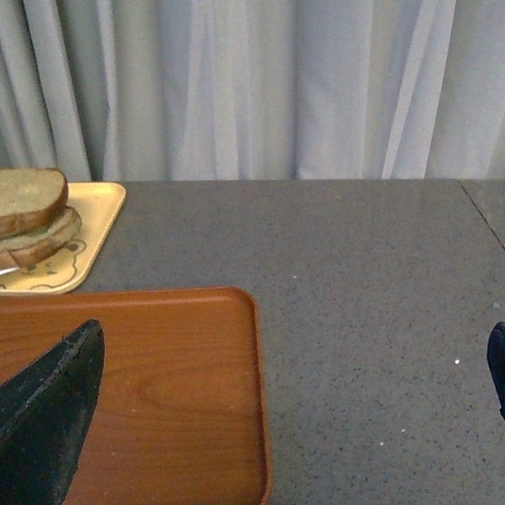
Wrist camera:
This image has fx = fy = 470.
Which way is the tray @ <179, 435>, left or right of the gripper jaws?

Left!

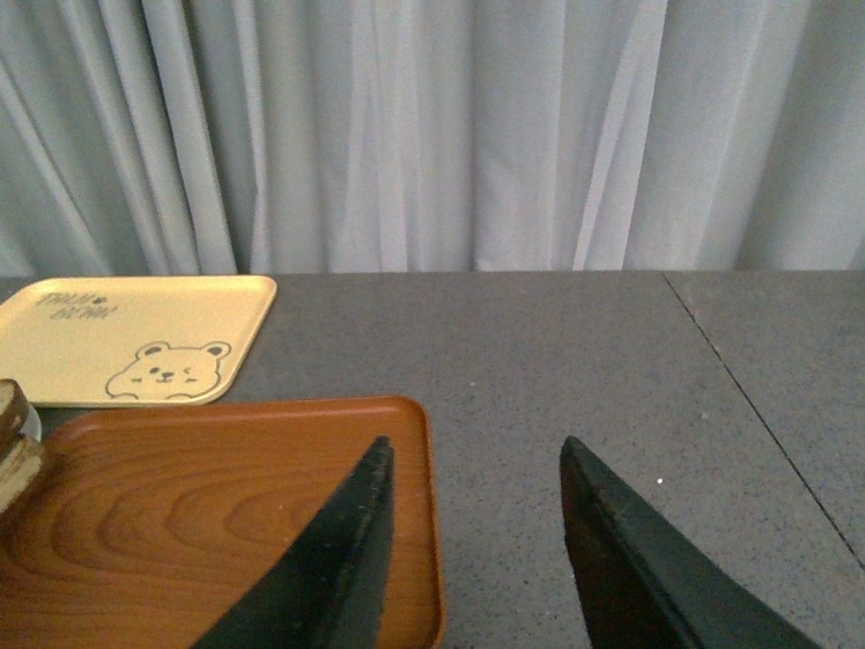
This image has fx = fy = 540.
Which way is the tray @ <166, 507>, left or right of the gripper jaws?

Left!

